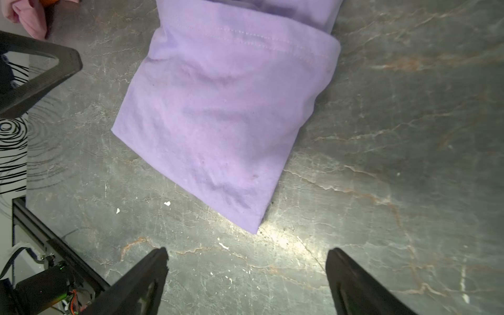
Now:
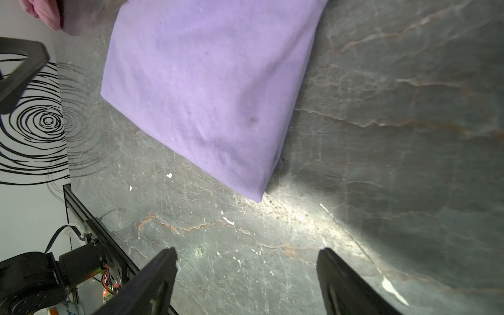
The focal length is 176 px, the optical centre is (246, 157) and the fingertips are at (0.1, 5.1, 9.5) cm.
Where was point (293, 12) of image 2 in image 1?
[289, 120]
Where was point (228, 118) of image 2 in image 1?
[237, 173]
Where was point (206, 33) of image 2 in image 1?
[226, 114]
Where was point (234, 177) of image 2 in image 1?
[237, 215]
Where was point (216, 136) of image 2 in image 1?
[225, 183]
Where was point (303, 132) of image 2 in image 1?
[288, 186]
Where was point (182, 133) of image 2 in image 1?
[195, 177]
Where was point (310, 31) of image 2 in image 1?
[297, 130]
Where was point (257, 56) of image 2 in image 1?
[263, 140]
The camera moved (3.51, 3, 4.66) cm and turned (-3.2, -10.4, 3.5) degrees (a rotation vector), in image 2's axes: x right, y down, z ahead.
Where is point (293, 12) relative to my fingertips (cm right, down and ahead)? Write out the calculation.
Same point in image 1: (289, 120)
Lens distortion: small
With the camera's turn undone = (289, 120) rotated by (3.2, 10.4, -3.5) degrees = (323, 103)
Disparity in y = 103 - 12 = 91 px
Pixels from centre = 103 - 157 = -54 px
Depth = (focal length * move down - pixels from centre * move ahead) / disparity = (176 * 3 - (-54) * 4.66) / 91 = (528 - (-251.64)) / 91 = 779.64 / 91 = 8.6 cm
Right of the camera: about 2.3 cm
Down from the camera: about -6.6 cm
Offset = (right, down, depth) - fingertips = (2.3, -6.6, 8.6) - (0.1, 5.1, 9.5) = (2.2, -11.7, -0.9) cm
Would the fingertips close on that exact spot? no
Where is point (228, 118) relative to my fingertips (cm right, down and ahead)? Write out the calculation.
Same point in image 1: (237, 173)
Lens distortion: small, but non-square pixels can throw off triangulation
Depth: about 12.7 cm
Right of the camera: about -1.3 cm
Down from the camera: about -2.6 cm
Offset = (right, down, depth) - fingertips = (-1.3, -2.6, 12.7) - (0.1, 5.1, 9.5) = (-1.4, -7.7, 3.2) cm
Would the fingertips close on that exact spot? no
